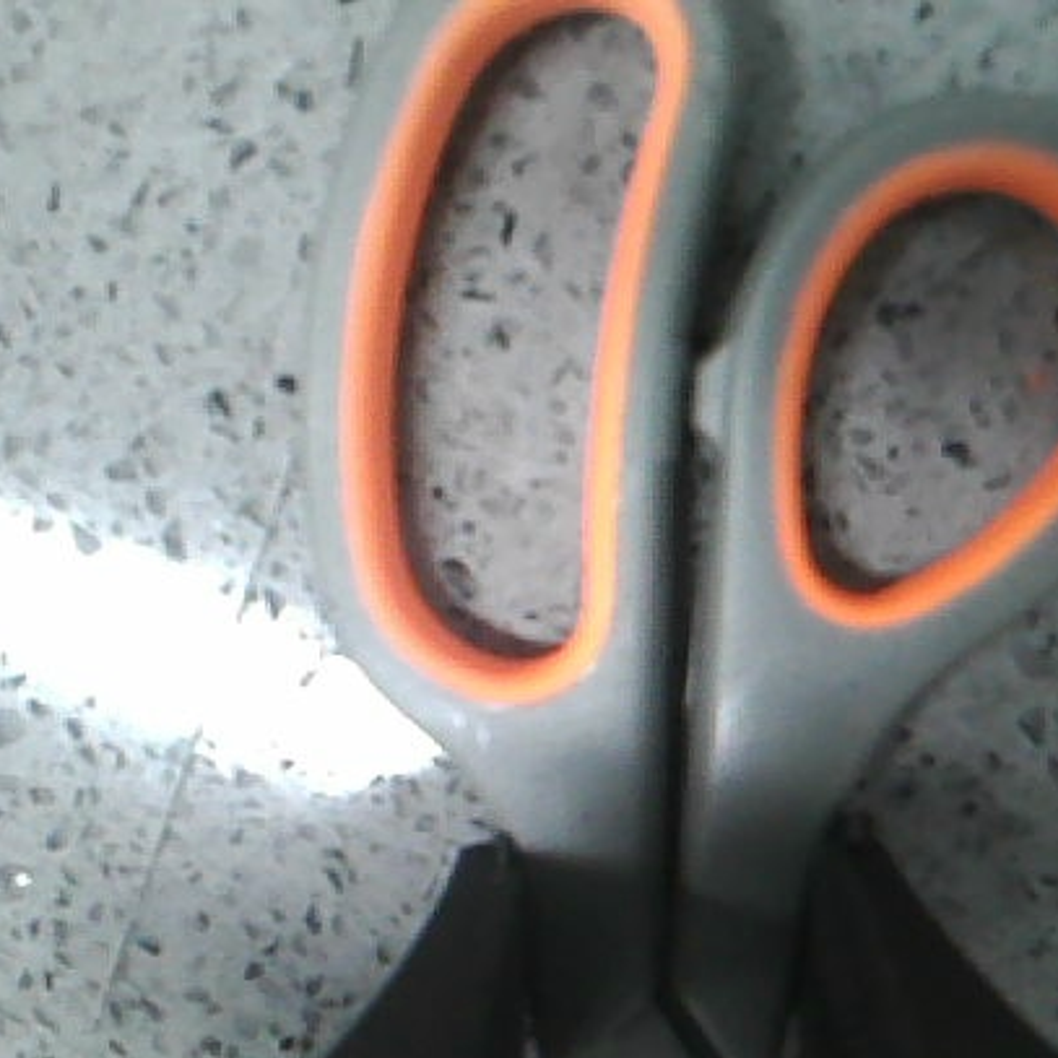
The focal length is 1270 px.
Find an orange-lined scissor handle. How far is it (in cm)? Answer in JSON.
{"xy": [443, 656], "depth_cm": 11.5}
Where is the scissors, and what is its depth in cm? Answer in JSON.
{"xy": [669, 908], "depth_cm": 11.9}
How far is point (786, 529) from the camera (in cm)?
11.7
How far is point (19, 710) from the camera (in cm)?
12.6
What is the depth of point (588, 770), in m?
0.115
